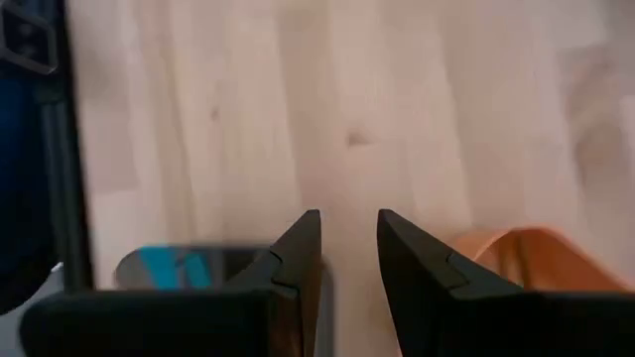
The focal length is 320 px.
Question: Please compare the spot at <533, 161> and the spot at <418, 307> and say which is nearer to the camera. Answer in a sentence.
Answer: Looking at the spot at <533, 161> and the spot at <418, 307>, the camera sits closer to the spot at <418, 307>.

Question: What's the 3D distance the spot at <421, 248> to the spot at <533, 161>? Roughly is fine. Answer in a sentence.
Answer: A string stretched from the spot at <421, 248> to the spot at <533, 161> would measure 25 cm.

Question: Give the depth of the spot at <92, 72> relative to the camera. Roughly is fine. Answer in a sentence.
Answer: The image puts the spot at <92, 72> at a depth of 30 cm.

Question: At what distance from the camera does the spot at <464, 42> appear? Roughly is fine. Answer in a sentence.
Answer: The spot at <464, 42> sits 28 cm from the camera.

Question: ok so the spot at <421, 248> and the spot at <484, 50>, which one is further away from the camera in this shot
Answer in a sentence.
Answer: Comparing how far the spot at <421, 248> and the spot at <484, 50> are from the camera, the farther is the spot at <484, 50>.

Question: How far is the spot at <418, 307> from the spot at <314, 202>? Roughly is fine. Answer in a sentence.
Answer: Going straight from the spot at <418, 307> to the spot at <314, 202> covers 21 cm.

